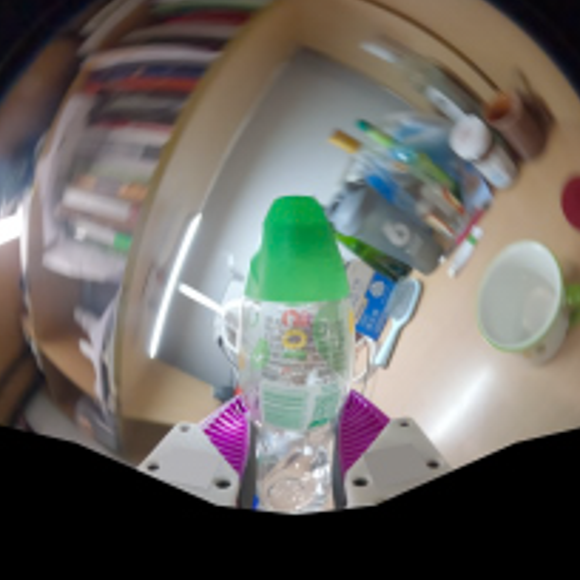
Q: Let me know the depth of point 106,325. Answer in a sentence.
A: Point 106,325 sits about 27.6 centimeters away.
Q: Depth reading at point 200,98? Tell me briefly.
A: About 22.7 centimeters.
Q: Distance of point 262,103 from the lens? Answer in a sentence.
A: It's about 53.1 centimeters away.
Q: What depth does the camera see point 197,317 at? Tell me briefly.
A: Somewhere near 74.6 centimeters.
Q: Figure out whether point 399,262 or point 214,106 is nearer the camera. Answer in a sentence.
A: It looks like point 214,106 is nearer.
